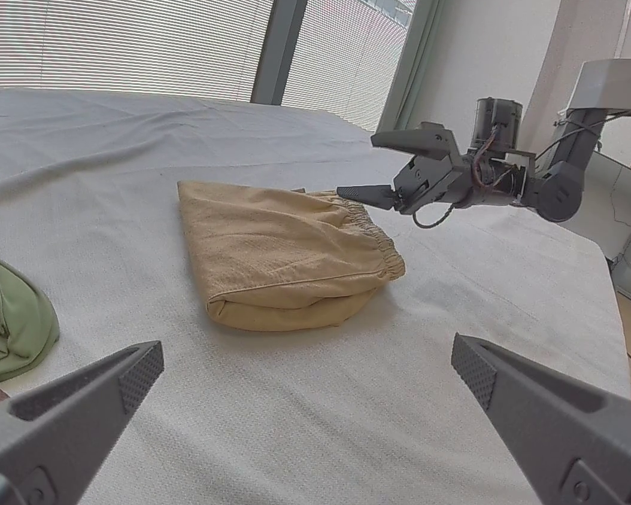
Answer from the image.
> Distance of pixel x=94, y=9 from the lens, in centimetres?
Close to 67.7 cm.
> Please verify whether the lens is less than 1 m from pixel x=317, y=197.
yes
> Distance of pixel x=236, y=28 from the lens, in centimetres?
The depth is 109.9 cm.
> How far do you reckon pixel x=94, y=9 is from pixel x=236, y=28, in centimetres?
Around 61.4 cm.
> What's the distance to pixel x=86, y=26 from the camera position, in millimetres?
Pixel x=86, y=26 sits about 695 mm away.
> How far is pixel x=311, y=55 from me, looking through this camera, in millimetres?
Depth: 1363 mm.
